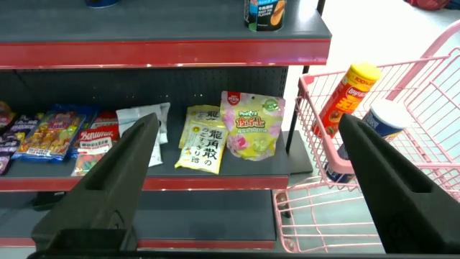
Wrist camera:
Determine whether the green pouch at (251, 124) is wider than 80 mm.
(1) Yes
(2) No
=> (1)
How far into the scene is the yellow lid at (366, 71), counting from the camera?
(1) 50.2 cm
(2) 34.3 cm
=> (1)
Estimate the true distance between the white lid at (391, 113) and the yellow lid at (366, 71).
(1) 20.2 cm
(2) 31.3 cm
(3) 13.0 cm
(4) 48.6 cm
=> (3)
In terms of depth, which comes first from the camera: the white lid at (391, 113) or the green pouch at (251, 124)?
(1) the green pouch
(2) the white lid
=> (2)
